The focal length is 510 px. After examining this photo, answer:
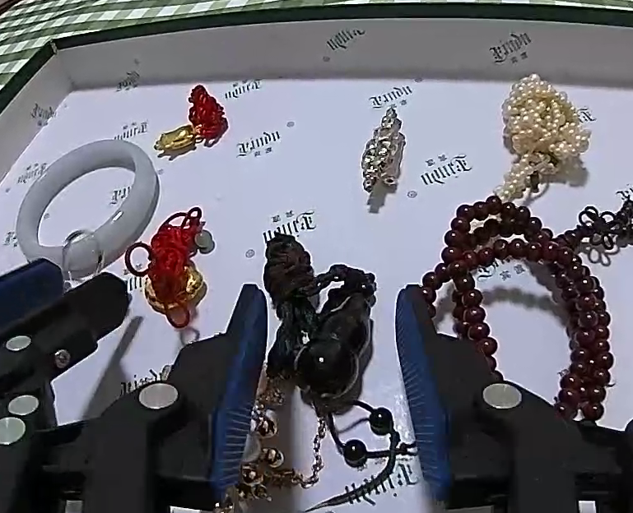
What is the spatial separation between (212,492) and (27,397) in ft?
0.136

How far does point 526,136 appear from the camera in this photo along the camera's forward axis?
0.158 metres

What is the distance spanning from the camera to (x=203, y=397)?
0.085m

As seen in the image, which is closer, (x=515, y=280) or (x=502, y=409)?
(x=502, y=409)

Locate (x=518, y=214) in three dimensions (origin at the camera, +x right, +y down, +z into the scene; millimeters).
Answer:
(59, -11, 140)

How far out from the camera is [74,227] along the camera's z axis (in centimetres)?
19.9

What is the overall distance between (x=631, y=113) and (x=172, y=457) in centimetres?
19.9

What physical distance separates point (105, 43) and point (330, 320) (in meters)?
0.203

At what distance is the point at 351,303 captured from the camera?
14.4 centimetres

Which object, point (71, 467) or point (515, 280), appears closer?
point (71, 467)

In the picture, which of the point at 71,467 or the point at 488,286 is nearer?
the point at 71,467

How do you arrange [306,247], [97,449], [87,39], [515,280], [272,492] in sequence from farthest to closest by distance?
[87,39], [306,247], [515,280], [272,492], [97,449]

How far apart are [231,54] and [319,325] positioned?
0.150 m

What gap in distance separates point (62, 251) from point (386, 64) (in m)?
0.158

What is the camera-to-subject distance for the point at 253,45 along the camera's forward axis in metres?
0.221

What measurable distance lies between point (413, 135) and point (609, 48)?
9.3 cm

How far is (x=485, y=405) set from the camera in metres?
0.077

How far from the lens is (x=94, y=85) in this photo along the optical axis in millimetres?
265

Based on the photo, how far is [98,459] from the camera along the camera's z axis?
2.66 inches

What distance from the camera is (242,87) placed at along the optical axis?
0.758ft

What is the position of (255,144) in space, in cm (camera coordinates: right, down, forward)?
(-2.5, -4.6, 20.5)

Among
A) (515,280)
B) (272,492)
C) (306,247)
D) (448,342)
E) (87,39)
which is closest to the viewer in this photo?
(448,342)

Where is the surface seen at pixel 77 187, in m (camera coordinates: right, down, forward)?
(-0.110, -0.028, 0.214)
